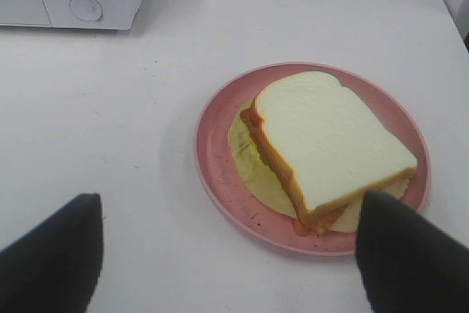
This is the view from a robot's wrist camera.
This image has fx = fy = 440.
required lateral move for the white-bread sandwich near <329, 150> ... right
fingertip-to-pink plate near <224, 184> distance ... 11.0 inches
remaining stroke from the gripper tips to the white-bread sandwich near <329, 150> ... 9.0 inches
